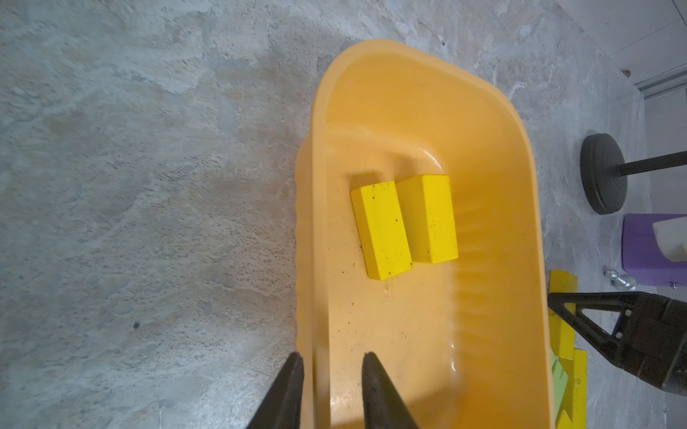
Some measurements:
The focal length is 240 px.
- Which side of the image, left or right, is farther from the orange-yellow tub at x=452, y=325?
= left
- To centre the yellow building block at x=573, y=404 in the frame, would a right or left pan of the camera help?
= right
- If the camera wanted to lean toward the yellow building block at x=573, y=404, which way would it lean, left or right?
= right
